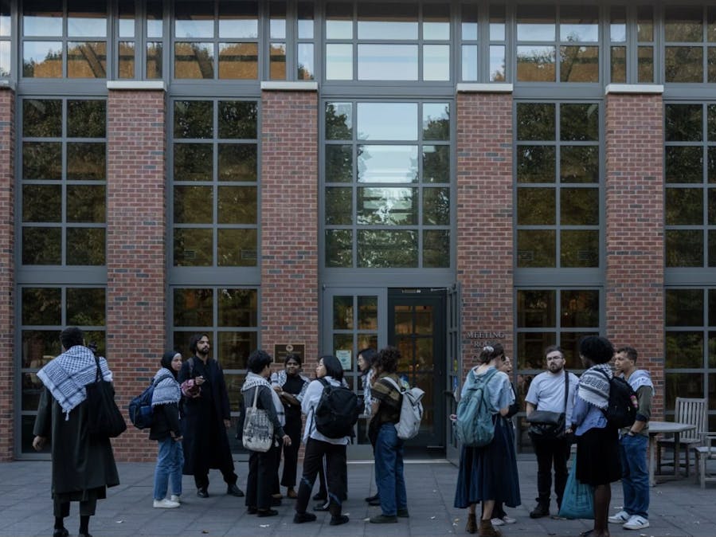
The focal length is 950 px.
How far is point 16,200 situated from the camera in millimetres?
13886

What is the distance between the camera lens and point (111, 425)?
8565 mm

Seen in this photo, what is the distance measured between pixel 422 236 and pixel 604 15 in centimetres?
418

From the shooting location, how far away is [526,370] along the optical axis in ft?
45.2

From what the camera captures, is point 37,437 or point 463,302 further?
point 463,302

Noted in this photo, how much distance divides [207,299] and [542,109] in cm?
563

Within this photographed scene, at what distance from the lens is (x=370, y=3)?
14.0 meters

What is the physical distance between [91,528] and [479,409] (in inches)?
154

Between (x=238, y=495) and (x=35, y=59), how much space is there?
7.20 meters

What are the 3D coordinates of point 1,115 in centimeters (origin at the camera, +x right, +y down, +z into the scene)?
(-506, -217, 1363)

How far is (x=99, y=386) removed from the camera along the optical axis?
865cm

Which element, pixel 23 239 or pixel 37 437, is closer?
pixel 37 437

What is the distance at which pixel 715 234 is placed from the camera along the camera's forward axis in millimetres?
13956

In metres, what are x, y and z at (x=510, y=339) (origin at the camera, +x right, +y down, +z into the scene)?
(2.16, 1.01, 13.50)

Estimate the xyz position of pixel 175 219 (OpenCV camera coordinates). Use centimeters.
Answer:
(-266, -71, 1393)

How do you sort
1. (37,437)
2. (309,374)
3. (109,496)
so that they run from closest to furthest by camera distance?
(37,437) → (109,496) → (309,374)

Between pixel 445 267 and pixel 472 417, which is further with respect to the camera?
pixel 445 267

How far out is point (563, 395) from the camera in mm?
9712

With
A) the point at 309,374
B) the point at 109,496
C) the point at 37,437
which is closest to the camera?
the point at 37,437

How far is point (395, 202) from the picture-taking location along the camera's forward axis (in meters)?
14.0

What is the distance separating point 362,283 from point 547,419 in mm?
4761

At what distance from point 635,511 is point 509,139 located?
6.12 meters

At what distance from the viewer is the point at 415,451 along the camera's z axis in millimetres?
14114
